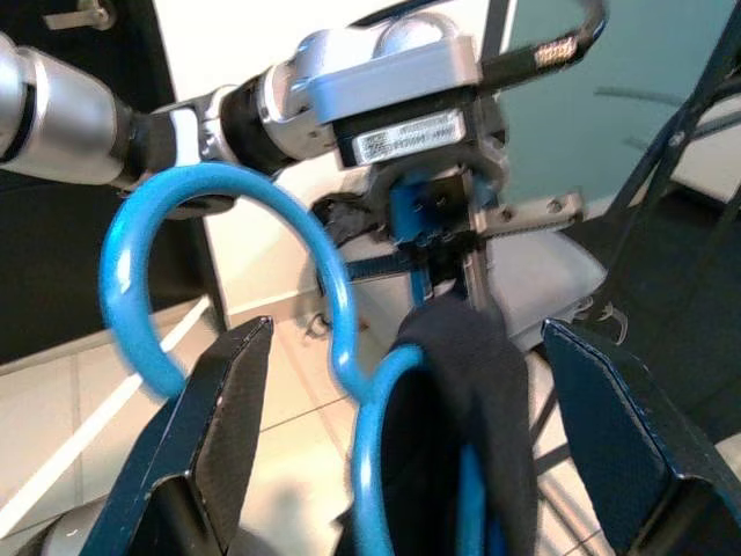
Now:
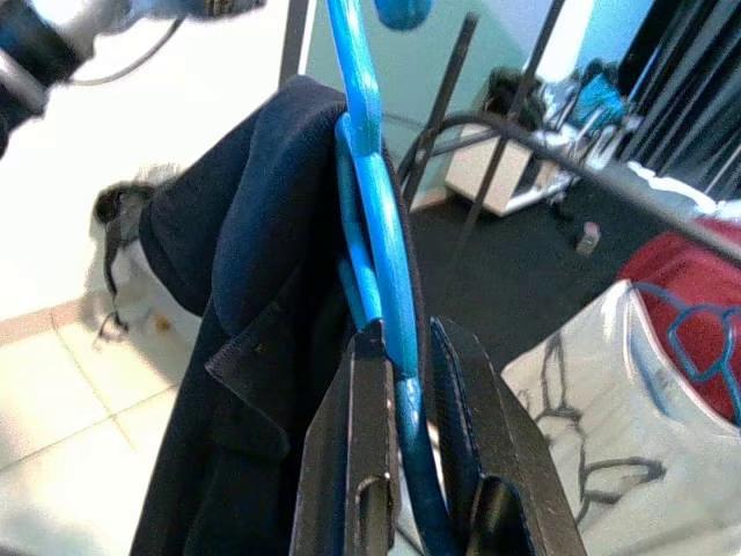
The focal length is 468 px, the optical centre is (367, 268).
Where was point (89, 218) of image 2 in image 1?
hidden
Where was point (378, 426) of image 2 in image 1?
on the gripper
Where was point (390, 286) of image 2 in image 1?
moved
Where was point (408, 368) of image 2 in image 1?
moved
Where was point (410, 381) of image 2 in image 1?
moved
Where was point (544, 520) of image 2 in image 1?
on the gripper
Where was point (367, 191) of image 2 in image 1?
moved
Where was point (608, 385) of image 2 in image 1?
out of view
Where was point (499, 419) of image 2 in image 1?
on the gripper
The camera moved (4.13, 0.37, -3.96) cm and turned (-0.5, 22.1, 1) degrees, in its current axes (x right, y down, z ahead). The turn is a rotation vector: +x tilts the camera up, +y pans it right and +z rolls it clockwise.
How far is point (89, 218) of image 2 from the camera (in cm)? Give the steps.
In image 1: hidden, so can't triangulate
Depth ≈ 113.7 cm
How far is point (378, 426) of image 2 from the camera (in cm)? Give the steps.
In image 1: it moves with the camera, so can't triangulate
Depth ≈ 7.0 cm
